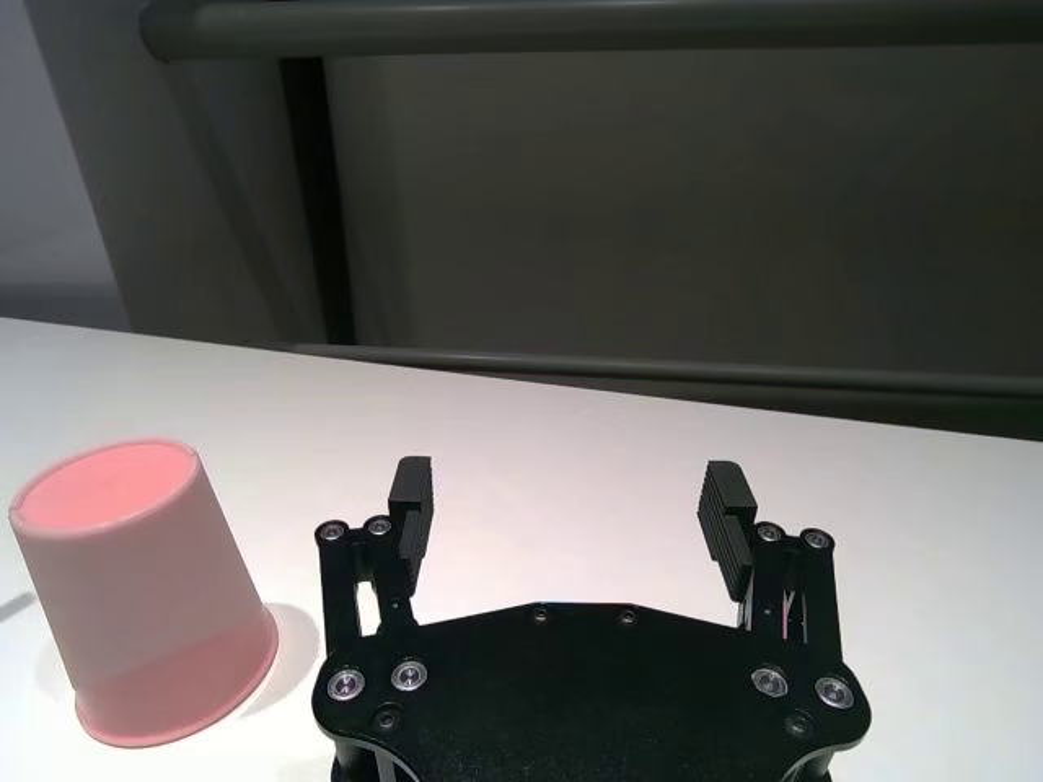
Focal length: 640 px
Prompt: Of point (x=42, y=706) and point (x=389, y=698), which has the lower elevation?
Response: Point (x=42, y=706).

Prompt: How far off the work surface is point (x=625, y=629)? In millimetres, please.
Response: Around 110 mm.

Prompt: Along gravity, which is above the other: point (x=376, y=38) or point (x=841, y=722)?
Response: Point (x=376, y=38).

